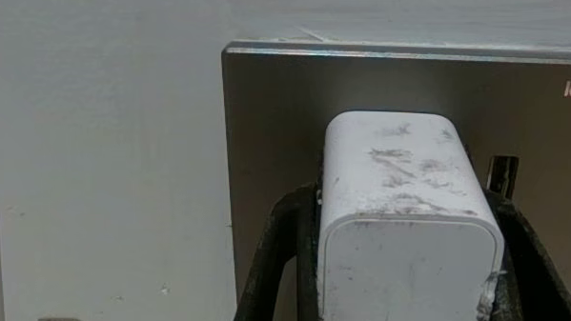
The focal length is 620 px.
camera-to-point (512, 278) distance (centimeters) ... 10
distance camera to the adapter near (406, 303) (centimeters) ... 10
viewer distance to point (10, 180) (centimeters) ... 15
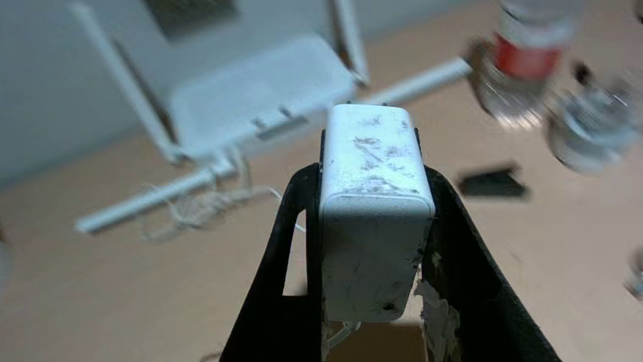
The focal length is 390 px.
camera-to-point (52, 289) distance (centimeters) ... 41
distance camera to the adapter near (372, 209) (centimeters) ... 9
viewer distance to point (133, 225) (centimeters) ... 43
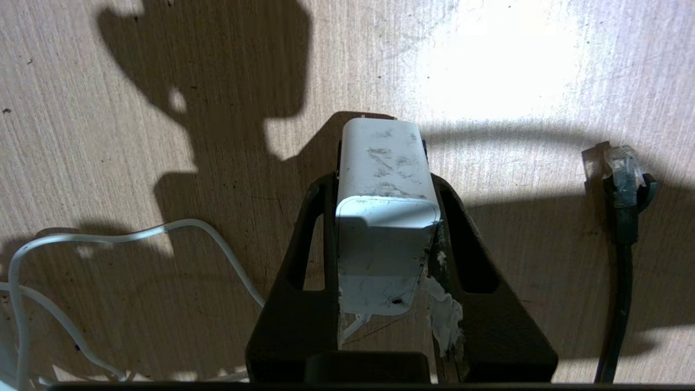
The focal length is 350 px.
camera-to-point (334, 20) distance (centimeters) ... 13
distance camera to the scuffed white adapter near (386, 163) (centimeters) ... 11
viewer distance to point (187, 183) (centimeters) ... 15
